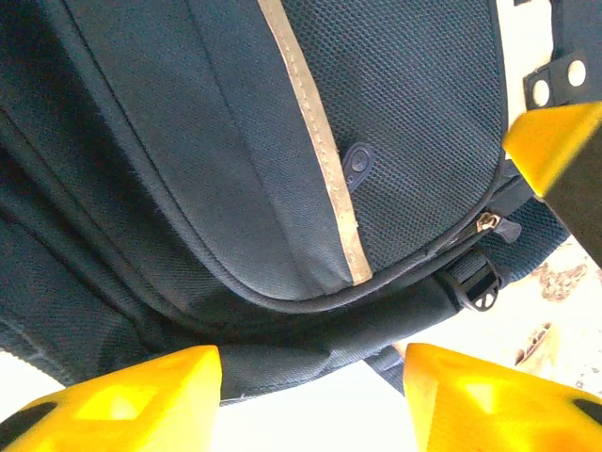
Distance, the spot at pixel 570,375 to the black plastic buckle near 475,282?
A) 97.9 cm B) 213.9 cm C) 44.8 cm D) 20.5 cm

C)

I want to know how far the black plastic buckle near 475,282 is from the camera.
A) 21.4 cm B) 88.7 cm C) 43.6 cm

A)

At what distance from the camera does the spot at pixel 66,49 appear?
A) 9.7 cm B) 4.5 cm

A)

